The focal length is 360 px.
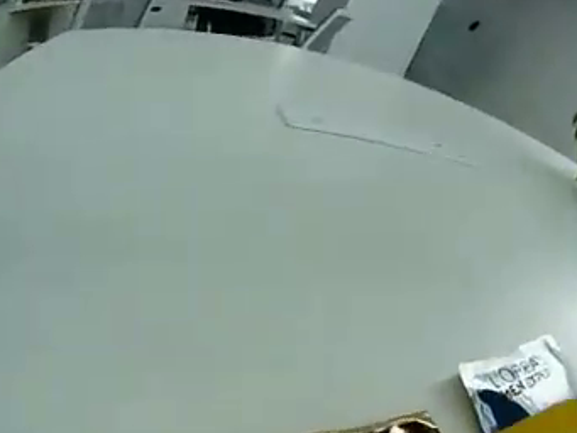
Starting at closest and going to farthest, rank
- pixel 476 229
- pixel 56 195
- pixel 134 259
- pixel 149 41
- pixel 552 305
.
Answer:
pixel 134 259 < pixel 56 195 < pixel 552 305 < pixel 476 229 < pixel 149 41

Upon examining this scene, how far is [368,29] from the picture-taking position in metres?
2.59

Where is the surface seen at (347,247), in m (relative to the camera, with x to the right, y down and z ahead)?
(0.038, 0.020, 0.228)

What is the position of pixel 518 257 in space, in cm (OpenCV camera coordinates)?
(21.7, 3.2, 29.0)

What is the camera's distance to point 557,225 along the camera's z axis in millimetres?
418

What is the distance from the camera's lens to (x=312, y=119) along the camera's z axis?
411 millimetres

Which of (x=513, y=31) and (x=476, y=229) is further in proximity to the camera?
(x=513, y=31)

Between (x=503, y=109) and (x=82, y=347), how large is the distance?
10.259ft

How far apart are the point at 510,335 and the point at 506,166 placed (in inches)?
18.58

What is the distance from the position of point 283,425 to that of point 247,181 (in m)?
0.18

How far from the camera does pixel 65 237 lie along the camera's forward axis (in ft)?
0.58

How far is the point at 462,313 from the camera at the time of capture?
203 millimetres

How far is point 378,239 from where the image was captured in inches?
9.65

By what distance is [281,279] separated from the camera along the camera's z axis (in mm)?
190

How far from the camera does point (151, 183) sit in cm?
23.4

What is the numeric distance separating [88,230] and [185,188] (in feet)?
0.24

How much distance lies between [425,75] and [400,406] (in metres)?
3.70

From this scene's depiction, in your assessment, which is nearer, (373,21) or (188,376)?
(188,376)

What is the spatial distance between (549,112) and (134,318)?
2.92 m

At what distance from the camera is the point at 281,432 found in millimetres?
121

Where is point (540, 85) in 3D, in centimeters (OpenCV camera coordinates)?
(184.6, -114.6, 216.8)

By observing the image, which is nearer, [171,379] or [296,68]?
[171,379]

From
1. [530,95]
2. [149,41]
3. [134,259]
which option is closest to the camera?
[134,259]
